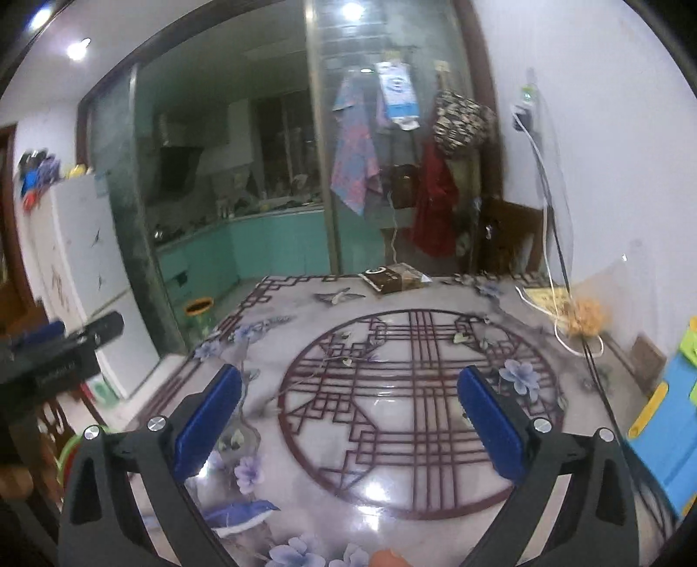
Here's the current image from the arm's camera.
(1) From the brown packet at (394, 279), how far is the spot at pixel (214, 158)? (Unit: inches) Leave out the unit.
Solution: 132
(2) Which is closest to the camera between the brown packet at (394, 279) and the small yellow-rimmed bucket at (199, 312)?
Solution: brown packet
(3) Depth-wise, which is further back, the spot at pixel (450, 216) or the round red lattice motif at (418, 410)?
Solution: spot at pixel (450, 216)
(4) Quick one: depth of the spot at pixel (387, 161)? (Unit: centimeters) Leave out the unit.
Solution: 102
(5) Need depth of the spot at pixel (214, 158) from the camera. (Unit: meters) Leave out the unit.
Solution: 2.83
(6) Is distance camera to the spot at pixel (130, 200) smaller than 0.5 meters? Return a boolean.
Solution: False
